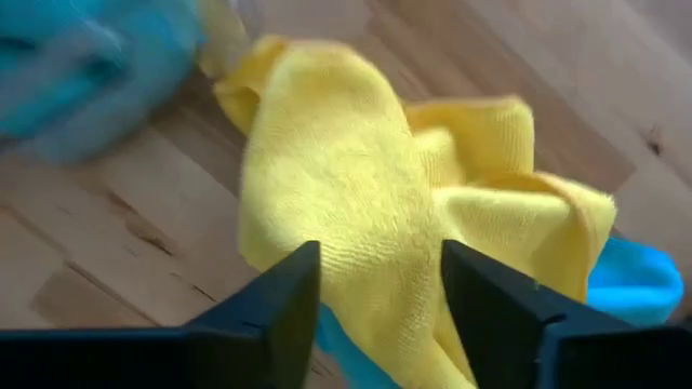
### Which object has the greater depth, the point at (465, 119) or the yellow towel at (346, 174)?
The point at (465, 119) is more distant.

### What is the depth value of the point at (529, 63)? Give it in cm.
Maybe 19.2 centimeters.

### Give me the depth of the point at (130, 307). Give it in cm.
Looks like 20.7 centimeters.

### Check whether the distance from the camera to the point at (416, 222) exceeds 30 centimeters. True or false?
false

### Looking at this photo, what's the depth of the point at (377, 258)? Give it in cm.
Maybe 13.3 centimeters.

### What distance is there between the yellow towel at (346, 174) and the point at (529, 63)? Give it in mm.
Looks like 128 millimeters.

